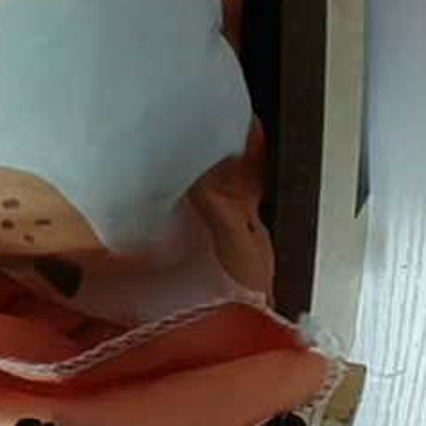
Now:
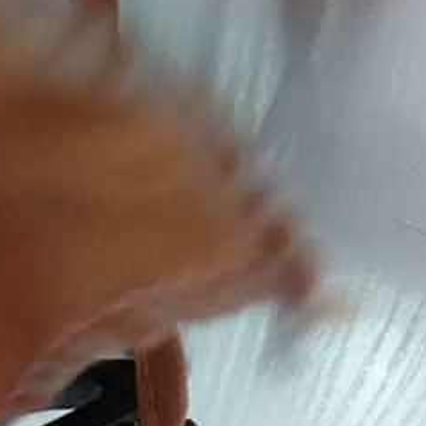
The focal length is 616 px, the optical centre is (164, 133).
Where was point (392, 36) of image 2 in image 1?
[348, 298]
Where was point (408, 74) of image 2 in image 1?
[359, 312]
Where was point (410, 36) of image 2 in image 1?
[356, 297]
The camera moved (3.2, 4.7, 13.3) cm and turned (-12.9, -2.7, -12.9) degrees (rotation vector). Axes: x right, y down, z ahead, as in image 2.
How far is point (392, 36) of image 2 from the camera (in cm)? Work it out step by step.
Match in image 1: (348, 298)
Lens distortion: too large to triangulate
Depth by eye ≈ 10.6 cm
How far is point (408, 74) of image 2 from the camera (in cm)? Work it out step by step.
Match in image 1: (359, 312)
Lens distortion: too large to triangulate
Depth by eye ≈ 10.6 cm
